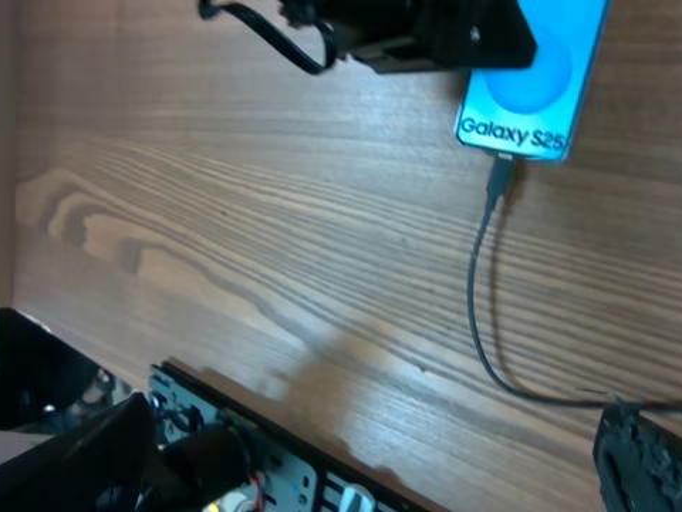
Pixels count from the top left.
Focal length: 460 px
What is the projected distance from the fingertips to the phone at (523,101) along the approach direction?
Approx. 23 cm.
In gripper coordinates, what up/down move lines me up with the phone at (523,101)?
The gripper should go 4 cm up.
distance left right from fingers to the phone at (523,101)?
I'd say 9 cm right.
